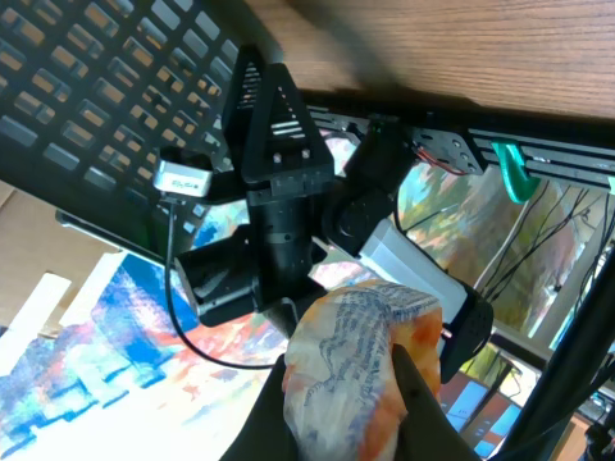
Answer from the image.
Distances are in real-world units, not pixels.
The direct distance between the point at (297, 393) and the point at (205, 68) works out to 41.7 cm.
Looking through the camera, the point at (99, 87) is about 37.0 cm away.
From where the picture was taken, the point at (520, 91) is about 30.1 cm away.
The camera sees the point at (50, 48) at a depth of 33.7 cm.
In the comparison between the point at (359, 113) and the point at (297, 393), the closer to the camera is the point at (297, 393).
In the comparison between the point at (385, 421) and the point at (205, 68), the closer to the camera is the point at (385, 421).
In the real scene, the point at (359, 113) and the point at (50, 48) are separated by 29.1 cm, point to point.
